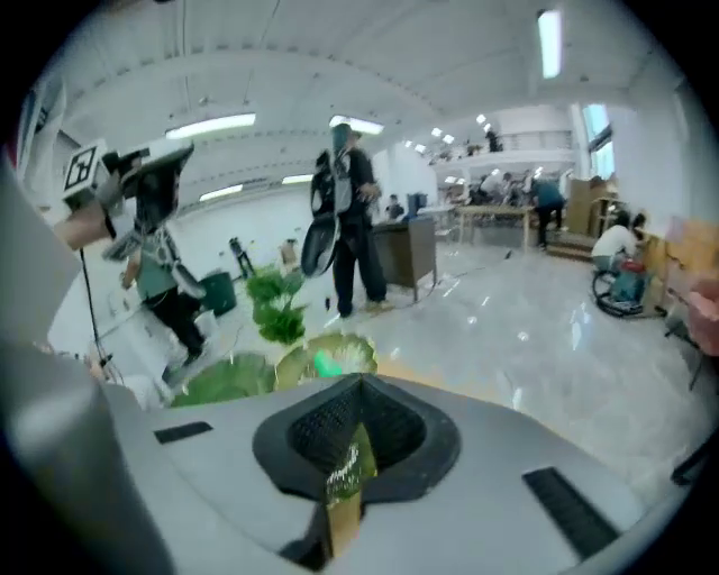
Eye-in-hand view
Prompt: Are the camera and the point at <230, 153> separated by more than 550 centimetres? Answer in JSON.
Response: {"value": false}

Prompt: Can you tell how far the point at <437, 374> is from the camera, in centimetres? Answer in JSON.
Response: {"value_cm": 87.1}

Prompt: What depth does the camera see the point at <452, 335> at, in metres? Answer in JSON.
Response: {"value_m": 1.119}

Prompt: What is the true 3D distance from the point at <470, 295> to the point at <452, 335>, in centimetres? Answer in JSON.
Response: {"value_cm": 61.9}

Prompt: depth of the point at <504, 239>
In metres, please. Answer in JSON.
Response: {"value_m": 2.801}

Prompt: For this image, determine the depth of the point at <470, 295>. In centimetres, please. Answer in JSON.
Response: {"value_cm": 149.8}

